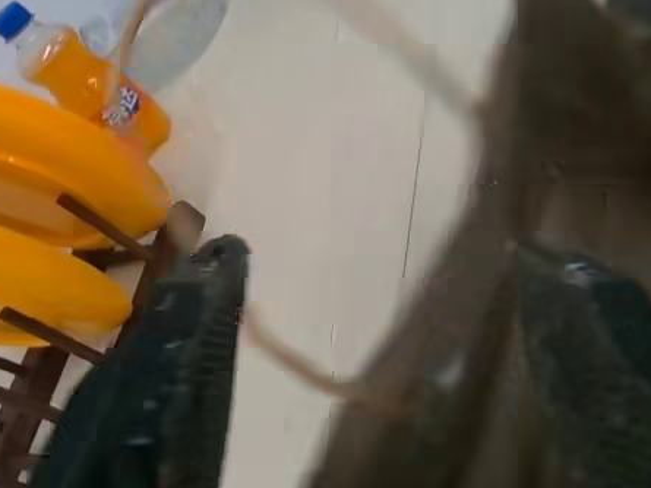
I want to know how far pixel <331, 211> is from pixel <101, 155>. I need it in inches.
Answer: approx. 5.2 in
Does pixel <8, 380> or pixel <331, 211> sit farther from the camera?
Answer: pixel <8, 380>
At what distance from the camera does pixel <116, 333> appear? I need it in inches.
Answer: approx. 14.5 in
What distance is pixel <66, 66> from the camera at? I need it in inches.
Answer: approx. 17.0 in
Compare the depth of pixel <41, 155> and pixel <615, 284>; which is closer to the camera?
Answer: pixel <615, 284>
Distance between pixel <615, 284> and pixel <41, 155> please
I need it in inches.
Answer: approx. 11.5 in
